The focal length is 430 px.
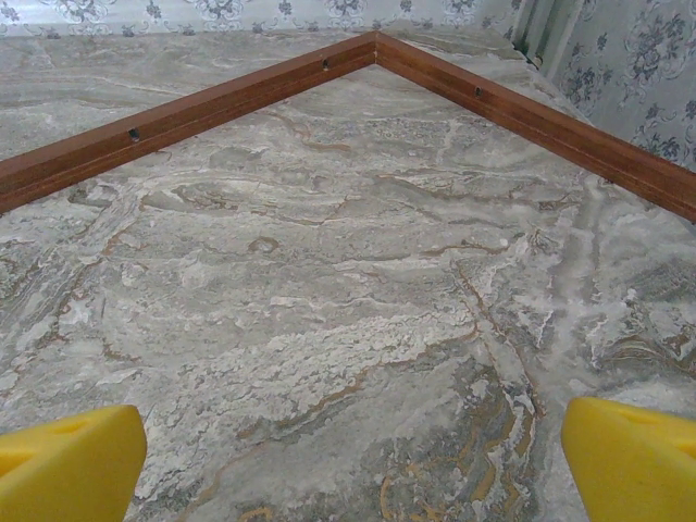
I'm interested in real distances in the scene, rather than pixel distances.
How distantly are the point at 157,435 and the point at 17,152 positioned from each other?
211mm

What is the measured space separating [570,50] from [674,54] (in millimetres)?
121

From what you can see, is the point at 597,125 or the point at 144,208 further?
the point at 597,125

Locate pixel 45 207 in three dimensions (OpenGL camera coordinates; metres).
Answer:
(-0.163, 0.029, -0.225)

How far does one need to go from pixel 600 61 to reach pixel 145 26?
0.412 meters

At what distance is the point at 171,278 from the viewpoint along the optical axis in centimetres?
19.8

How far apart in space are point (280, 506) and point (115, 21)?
41.8 centimetres

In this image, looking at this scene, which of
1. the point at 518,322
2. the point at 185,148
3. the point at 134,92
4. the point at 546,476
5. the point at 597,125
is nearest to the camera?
the point at 546,476

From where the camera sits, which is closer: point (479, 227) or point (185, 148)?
point (479, 227)

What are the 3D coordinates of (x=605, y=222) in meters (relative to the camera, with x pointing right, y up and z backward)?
(0.143, 0.022, -0.235)

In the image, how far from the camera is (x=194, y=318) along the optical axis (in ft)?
0.604

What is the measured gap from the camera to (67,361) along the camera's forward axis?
0.168 meters

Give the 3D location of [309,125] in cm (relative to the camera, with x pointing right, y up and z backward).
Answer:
(-2.7, 9.2, -28.7)

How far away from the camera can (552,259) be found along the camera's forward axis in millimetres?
215

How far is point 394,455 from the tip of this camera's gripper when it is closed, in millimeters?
68

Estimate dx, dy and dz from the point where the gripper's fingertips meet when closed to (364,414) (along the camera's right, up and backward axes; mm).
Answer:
(5, -22, -66)

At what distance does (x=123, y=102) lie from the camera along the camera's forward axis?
297mm

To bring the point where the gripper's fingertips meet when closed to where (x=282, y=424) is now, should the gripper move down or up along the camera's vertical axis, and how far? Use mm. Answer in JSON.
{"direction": "down", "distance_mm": 25}

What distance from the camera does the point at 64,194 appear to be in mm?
233

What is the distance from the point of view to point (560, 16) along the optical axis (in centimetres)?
40.7

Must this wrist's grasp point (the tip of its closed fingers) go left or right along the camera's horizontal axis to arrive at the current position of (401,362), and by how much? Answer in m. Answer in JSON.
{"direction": "right", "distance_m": 0.020}

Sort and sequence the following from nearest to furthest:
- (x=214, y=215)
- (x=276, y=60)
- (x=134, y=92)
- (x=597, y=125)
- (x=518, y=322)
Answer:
(x=518, y=322) → (x=214, y=215) → (x=134, y=92) → (x=276, y=60) → (x=597, y=125)

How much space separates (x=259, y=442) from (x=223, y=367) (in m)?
0.034

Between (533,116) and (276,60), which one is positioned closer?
(533,116)

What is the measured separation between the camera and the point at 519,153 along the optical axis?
0.900 ft

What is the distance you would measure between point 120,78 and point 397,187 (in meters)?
0.235

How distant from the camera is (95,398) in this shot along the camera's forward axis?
6.27 inches
